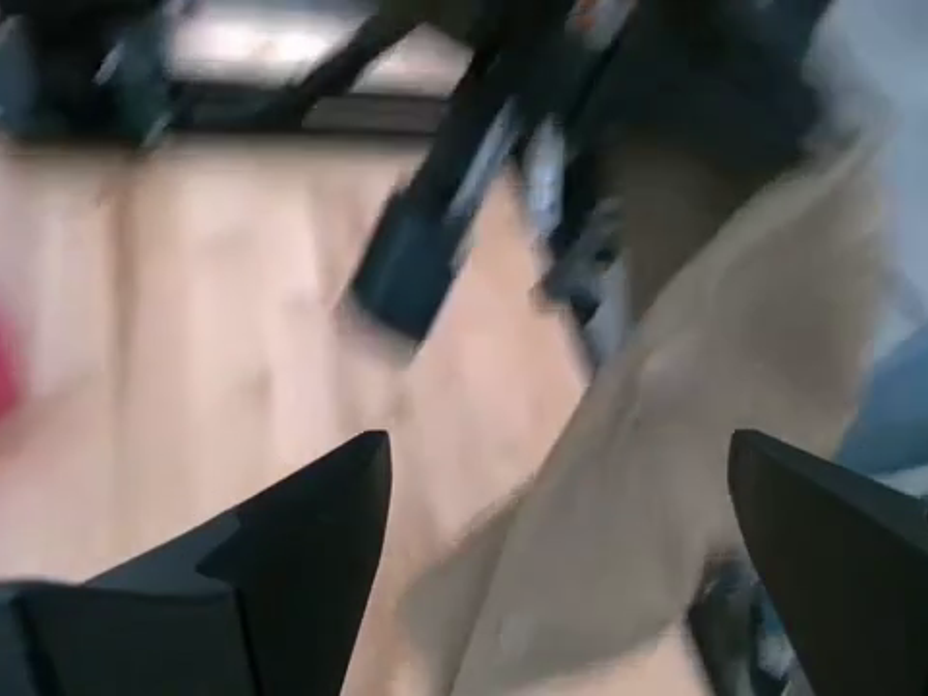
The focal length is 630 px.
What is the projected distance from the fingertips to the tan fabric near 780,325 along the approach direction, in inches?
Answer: 2.4 inches
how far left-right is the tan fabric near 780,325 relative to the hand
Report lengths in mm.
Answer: 62 millimeters right
